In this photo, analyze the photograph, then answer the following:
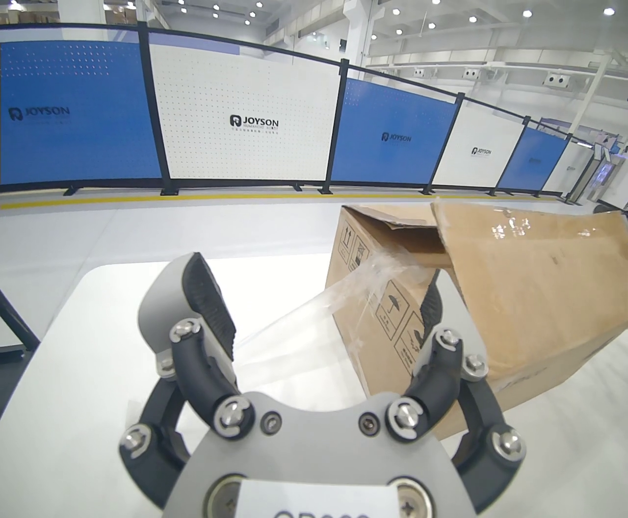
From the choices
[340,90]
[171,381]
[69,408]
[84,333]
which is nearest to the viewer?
[171,381]

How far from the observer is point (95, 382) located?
24.0cm

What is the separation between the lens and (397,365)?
0.676 feet

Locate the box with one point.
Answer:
(515, 295)

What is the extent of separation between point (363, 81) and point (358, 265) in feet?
7.954

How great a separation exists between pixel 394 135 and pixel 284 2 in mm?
6263

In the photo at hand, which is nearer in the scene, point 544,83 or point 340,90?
point 340,90

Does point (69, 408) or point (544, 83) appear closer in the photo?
point (69, 408)

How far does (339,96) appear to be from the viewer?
2052 mm

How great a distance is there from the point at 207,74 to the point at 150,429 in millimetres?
2239

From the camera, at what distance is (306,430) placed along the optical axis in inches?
2.39

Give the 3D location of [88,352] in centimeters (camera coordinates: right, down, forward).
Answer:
(-28.0, 11.3, 26.4)

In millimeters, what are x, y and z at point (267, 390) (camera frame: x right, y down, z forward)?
(-61, 151, 263)

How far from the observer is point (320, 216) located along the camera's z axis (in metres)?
2.042

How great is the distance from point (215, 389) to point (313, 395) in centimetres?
23.3

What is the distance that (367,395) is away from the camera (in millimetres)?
269

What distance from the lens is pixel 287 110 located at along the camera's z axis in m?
1.964

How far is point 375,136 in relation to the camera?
238.4cm
